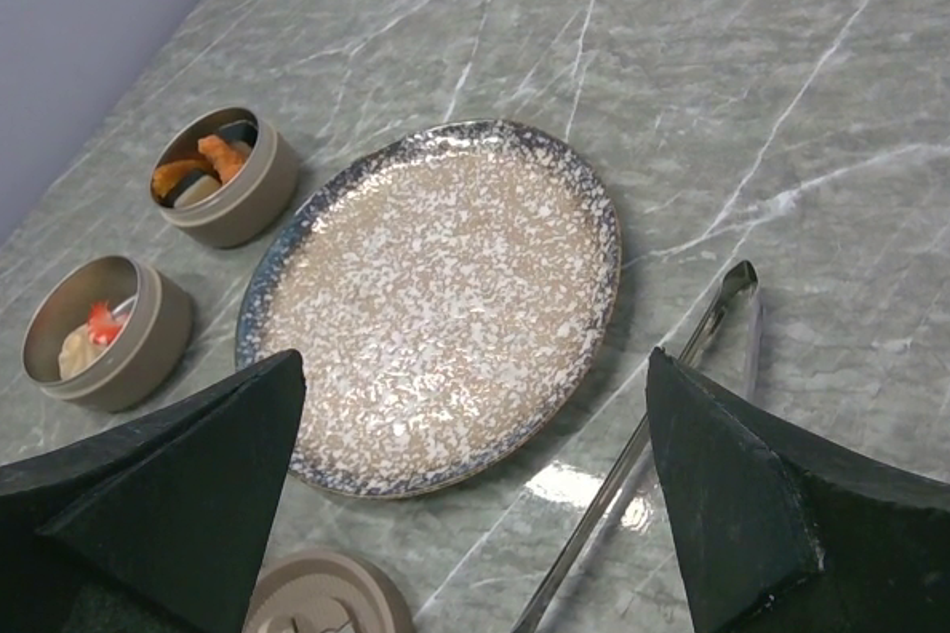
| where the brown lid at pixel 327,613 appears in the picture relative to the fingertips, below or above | below |
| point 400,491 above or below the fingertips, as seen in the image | below |
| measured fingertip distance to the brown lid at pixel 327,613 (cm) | 24.5 |
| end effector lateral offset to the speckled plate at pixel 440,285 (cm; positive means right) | -3.1 |
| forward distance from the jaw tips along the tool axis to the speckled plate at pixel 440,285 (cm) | 18.7 |
